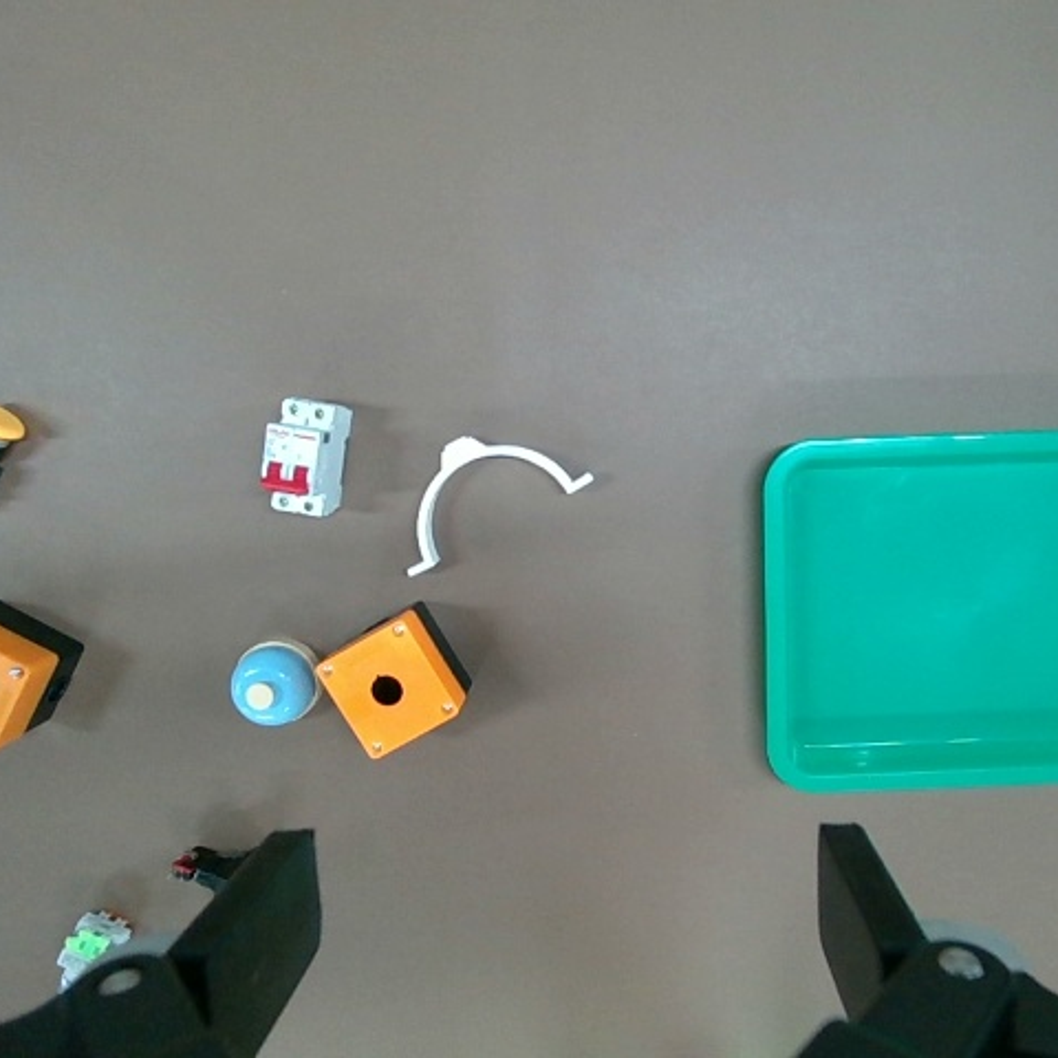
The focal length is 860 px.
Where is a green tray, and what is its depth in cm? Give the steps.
Location: (995, 600)
Edges: (990, 435), (1002, 783)
Span in the image = √((1002 - 990)² + (783 - 435)²) = 348 px
Physical span ≈ 26.1 cm
Distance = focal length · physical span / span in the image = 860 · 26.1 / 348 = 64.5 cm
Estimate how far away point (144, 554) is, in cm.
63.9
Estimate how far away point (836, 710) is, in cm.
65.7
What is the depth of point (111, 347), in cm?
61.7
